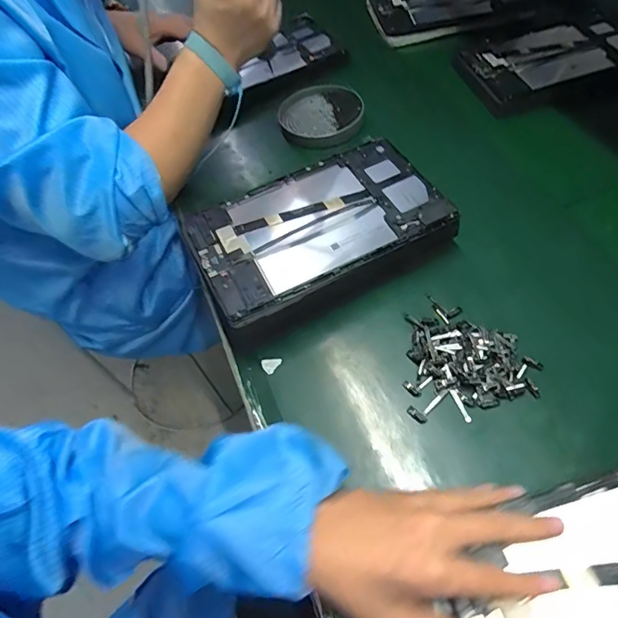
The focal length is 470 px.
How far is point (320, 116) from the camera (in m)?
0.629
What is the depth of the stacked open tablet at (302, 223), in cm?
48.3
